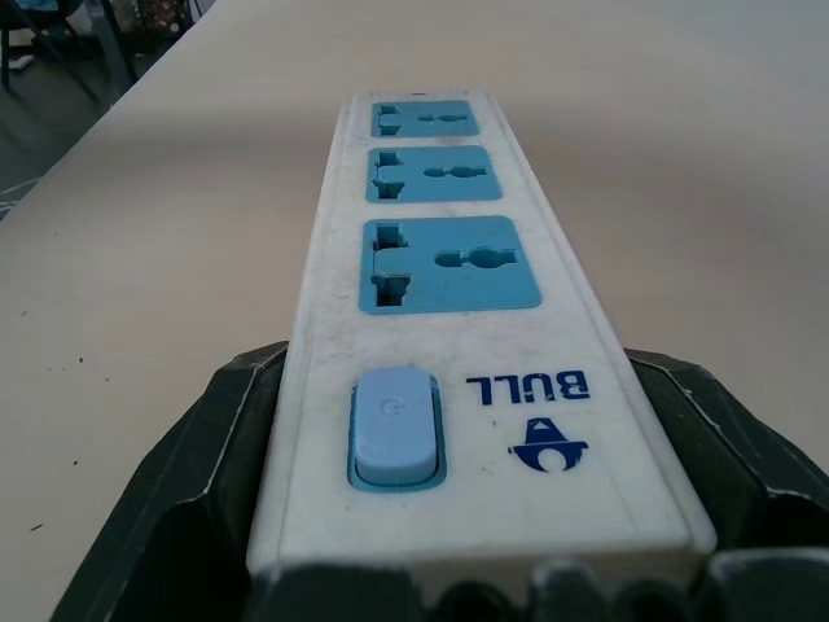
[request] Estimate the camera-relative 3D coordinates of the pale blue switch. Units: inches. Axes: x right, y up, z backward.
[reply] (-0.1, -0.6, -2.6)
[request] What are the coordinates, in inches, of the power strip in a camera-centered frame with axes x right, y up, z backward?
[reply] (0.3, -0.3, -3.1)
